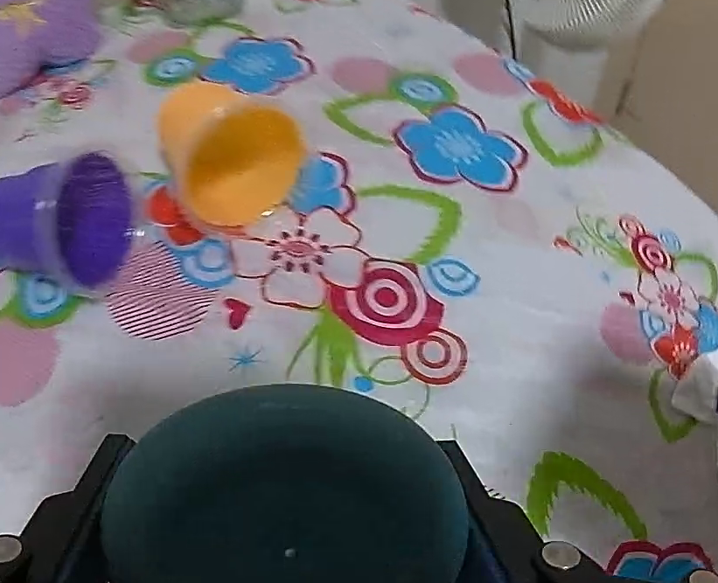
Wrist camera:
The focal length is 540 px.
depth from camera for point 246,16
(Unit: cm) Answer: about 44.1 cm
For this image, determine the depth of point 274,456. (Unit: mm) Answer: about 81 mm
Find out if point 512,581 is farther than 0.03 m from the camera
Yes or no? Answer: yes
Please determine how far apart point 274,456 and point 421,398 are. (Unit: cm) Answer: about 16.2 cm
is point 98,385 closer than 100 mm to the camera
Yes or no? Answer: no
